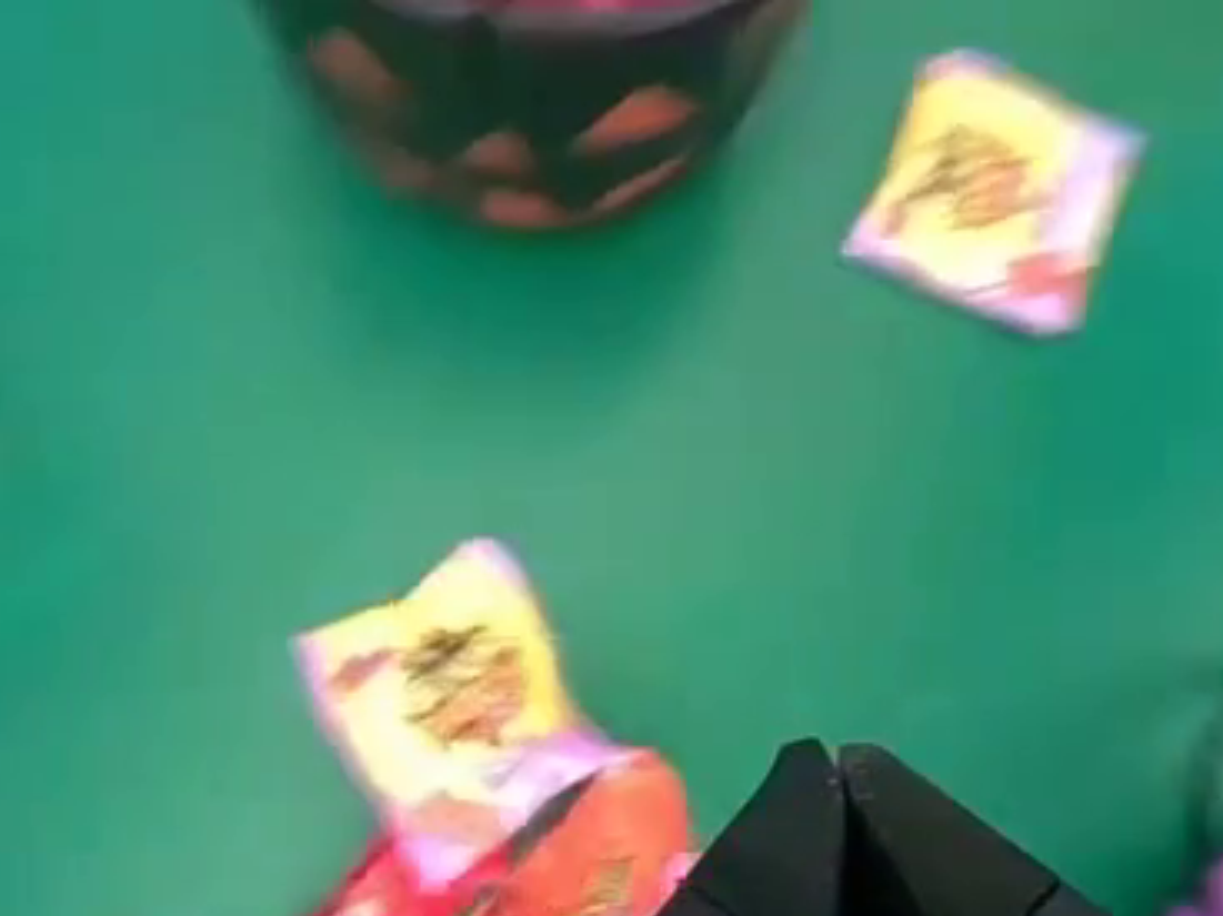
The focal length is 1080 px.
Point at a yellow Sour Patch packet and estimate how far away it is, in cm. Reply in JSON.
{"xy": [988, 221], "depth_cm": 37.4}
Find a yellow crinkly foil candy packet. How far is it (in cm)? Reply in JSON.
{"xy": [468, 744], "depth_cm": 30.9}
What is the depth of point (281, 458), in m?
0.326
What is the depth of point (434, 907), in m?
0.303
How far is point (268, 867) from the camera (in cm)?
31.2
